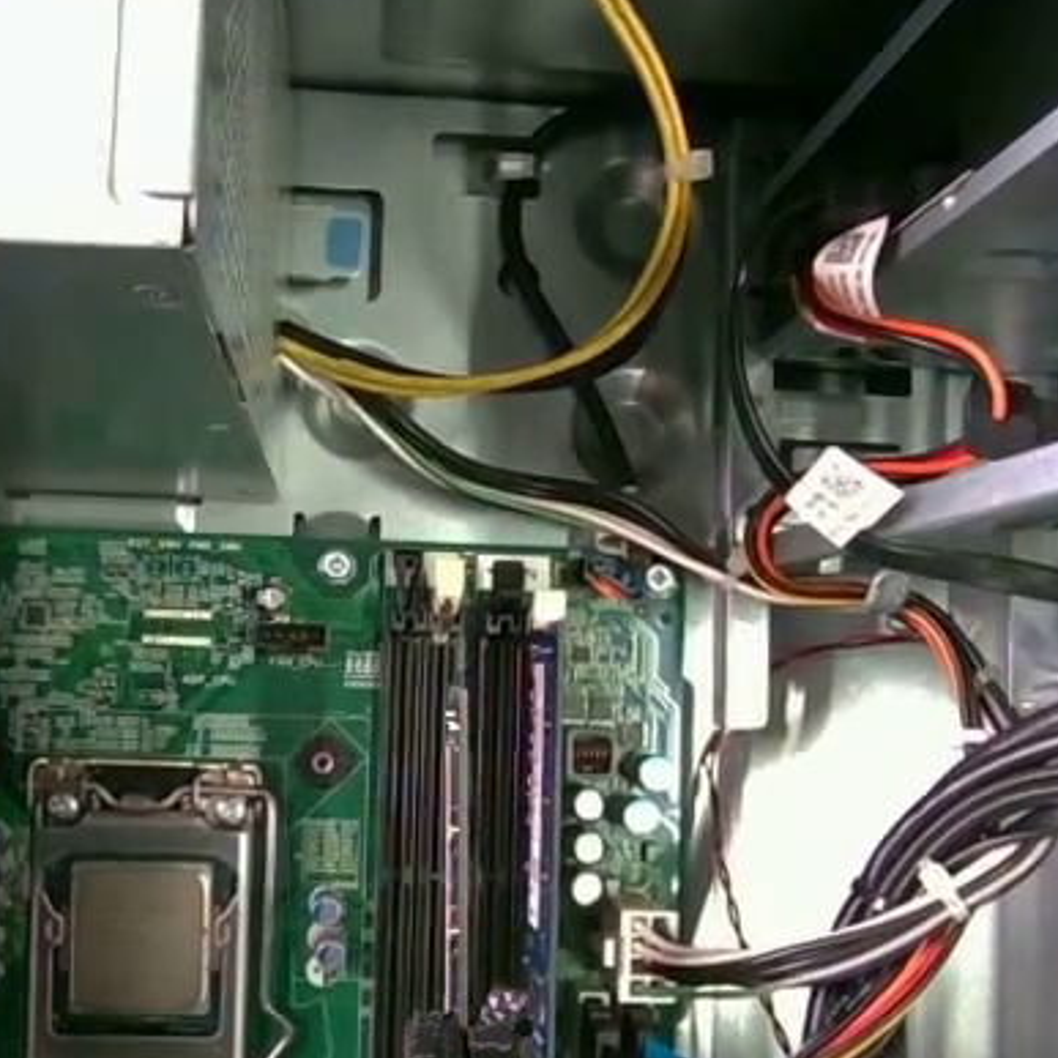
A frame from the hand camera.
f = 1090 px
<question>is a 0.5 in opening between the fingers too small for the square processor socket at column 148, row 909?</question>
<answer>Yes.</answer>
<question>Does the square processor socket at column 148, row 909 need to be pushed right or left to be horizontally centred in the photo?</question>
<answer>Right.</answer>
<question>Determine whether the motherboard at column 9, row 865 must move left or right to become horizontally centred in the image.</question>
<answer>Right.</answer>
